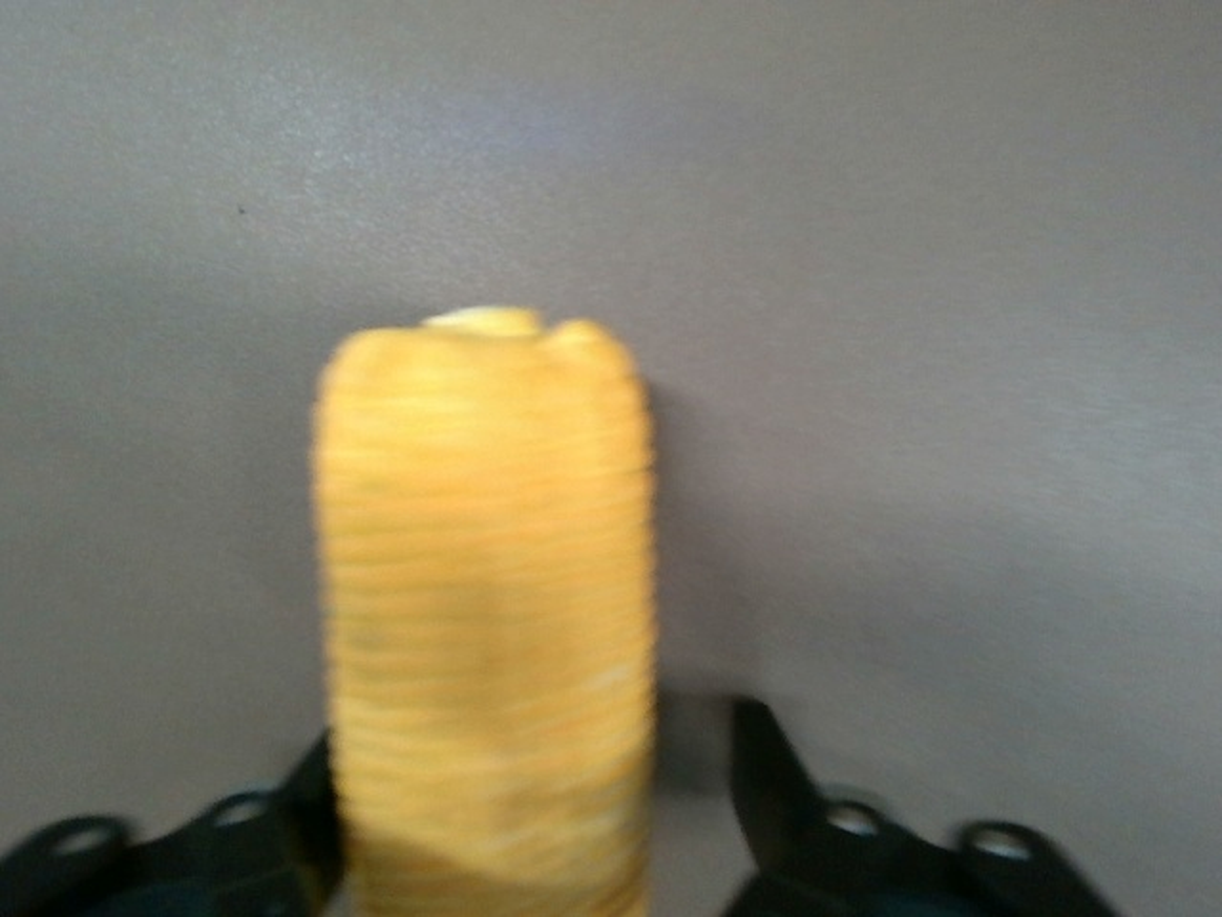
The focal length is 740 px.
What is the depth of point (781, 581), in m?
0.142
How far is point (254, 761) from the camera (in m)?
0.150
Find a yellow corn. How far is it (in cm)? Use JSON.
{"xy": [485, 631], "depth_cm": 10.5}
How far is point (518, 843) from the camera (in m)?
0.108
